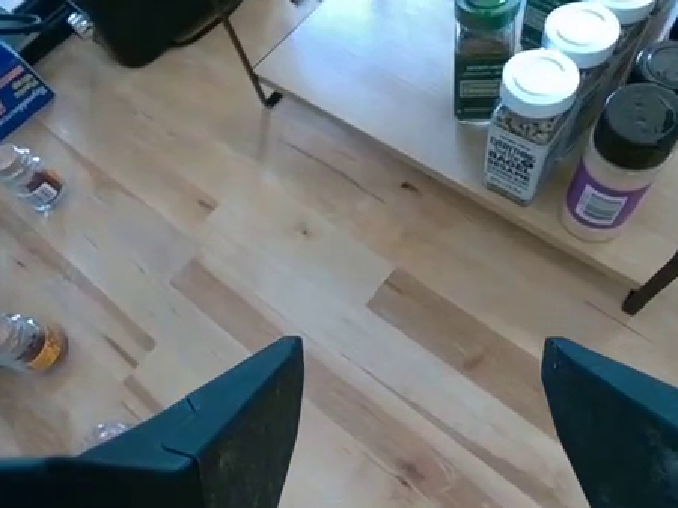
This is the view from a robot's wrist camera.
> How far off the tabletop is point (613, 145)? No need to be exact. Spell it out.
one hundred forty-six millimetres
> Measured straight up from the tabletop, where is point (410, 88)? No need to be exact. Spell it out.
forty-six millimetres
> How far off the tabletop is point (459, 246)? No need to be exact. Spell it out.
zero millimetres
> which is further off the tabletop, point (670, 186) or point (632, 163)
point (632, 163)
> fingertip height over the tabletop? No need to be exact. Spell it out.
two hundred seventy-four millimetres
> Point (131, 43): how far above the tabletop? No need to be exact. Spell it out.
twenty-seven millimetres
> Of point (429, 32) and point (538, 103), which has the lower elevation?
point (429, 32)
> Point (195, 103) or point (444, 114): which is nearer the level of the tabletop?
point (195, 103)
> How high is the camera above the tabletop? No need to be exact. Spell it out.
three hundred eighty-two millimetres
